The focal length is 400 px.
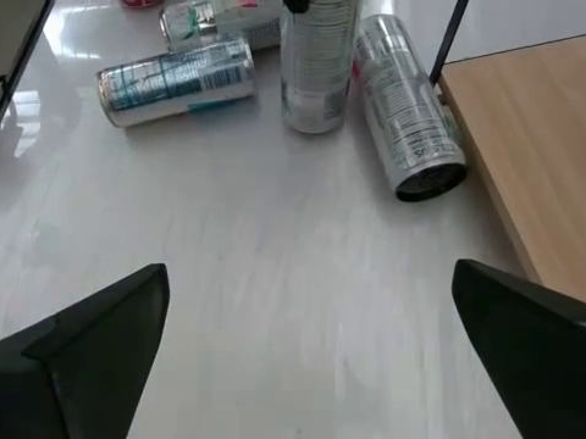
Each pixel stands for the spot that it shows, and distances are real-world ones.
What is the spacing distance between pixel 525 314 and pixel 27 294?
35.4 centimetres

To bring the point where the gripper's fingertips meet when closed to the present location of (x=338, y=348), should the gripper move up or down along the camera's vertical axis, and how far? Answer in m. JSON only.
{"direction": "down", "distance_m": 0.075}

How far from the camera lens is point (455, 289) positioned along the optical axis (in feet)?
0.35

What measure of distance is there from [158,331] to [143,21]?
1.447 feet

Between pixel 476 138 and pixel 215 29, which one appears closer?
pixel 476 138

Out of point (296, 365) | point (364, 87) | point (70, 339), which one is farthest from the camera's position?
point (364, 87)

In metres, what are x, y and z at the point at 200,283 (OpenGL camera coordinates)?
(-0.074, -0.051, -0.311)

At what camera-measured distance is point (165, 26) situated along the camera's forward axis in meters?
0.35

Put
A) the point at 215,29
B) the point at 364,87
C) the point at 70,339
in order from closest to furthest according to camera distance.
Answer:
the point at 70,339 → the point at 364,87 → the point at 215,29

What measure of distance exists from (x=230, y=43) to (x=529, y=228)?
0.28 m

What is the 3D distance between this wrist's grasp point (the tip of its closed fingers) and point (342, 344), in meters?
0.20

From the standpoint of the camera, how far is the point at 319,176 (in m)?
0.35

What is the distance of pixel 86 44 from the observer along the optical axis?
423mm

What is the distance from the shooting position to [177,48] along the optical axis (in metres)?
0.35

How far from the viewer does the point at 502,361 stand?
0.09m

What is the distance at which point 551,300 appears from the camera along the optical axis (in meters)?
0.08

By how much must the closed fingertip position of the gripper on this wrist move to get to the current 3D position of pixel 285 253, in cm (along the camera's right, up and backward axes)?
(-1.2, -0.8, -21.0)

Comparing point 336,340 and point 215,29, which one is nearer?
point 336,340

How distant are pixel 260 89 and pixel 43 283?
262 mm

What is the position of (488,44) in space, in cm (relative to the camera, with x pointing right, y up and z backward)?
(19.3, 17.3, -39.8)

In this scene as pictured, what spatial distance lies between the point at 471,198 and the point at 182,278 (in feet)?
0.81

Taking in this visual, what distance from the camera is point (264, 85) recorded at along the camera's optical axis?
1.274 feet

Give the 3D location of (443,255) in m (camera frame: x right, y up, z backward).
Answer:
(0.117, -0.028, -0.314)

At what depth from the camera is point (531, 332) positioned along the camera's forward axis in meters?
0.08

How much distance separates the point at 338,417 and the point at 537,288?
221 mm

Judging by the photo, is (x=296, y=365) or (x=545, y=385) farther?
(x=296, y=365)

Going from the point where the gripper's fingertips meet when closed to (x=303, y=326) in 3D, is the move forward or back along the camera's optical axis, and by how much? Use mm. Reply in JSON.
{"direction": "forward", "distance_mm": 186}
